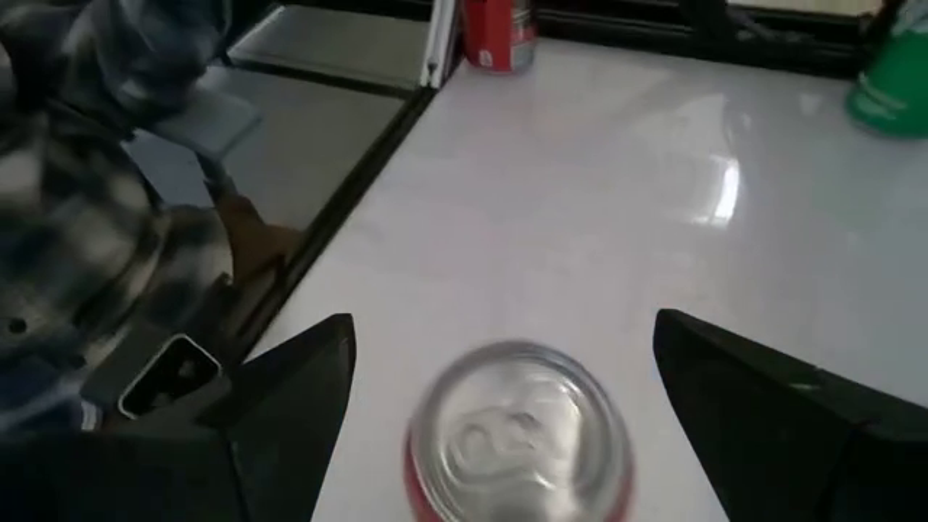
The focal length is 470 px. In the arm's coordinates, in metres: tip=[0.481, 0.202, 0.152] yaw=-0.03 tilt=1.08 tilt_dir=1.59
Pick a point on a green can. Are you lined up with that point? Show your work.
Green can: at (888, 99)
Spot straight below the gripper: (510, 387)
Gap right in the picture ≈ 0.282 m
Gap up in the picture ≈ 0.246 m
Picture right, in the arm's axes = (cos(yaw), sin(yaw)) = (cos(-0.03), sin(-0.03)) = (1.000, -0.030)
Picture up, in the arm's axes = (-sin(yaw), cos(yaw)) = (0.030, 1.000)
Move = gap right × picture right + gap up × picture up = 0.282 × (1.000, -0.030) + 0.246 × (0.030, 1.000) = (0.289, 0.238) m
Goal = tip + move = (0.481, 0.202) + (0.289, 0.238) = (0.770, 0.440) m
Length of the move = √(0.289² + 0.238²) = 0.374 m
Lined up (within 0.02 m)? 0.374 ≥ 0.02, so no
